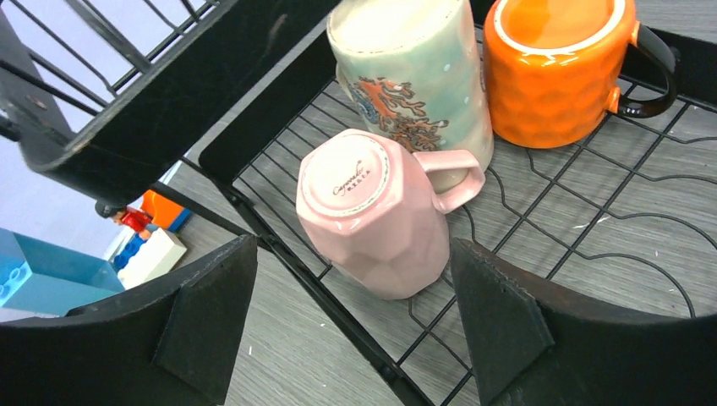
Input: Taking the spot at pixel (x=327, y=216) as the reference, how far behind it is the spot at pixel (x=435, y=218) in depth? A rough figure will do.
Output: Taking the spot at pixel (x=327, y=216) as the reference, the spot at pixel (x=435, y=218) is farther away by 31 millimeters.
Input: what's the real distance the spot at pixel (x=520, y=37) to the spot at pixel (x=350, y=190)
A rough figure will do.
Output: Taking depth into account, the spot at pixel (x=520, y=37) and the spot at pixel (x=350, y=190) are 142 millimeters apart.
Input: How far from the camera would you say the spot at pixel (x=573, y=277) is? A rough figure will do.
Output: In this image, the depth of the spot at pixel (x=573, y=277) is roughly 255 millimeters.
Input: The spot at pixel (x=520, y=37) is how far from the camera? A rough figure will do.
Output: The camera's distance to the spot at pixel (x=520, y=37) comes out to 218 millimeters.
